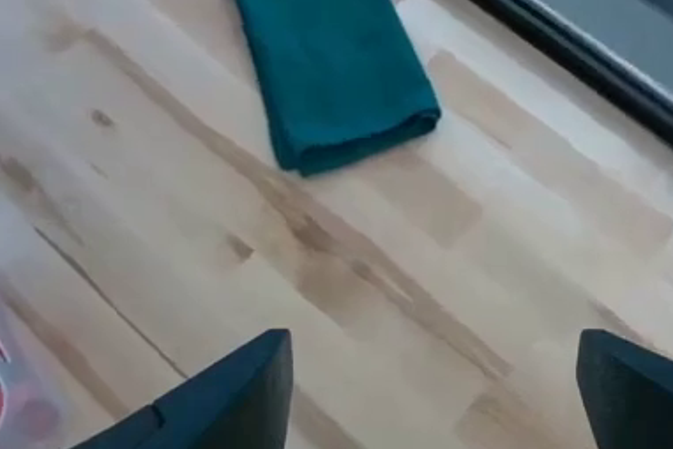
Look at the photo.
The end effector points straight at the dark green cloth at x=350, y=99 after shifting 46 mm to the left and 16 mm up.
The along-axis distance from the fingertips to the dark green cloth works out to 337 mm.
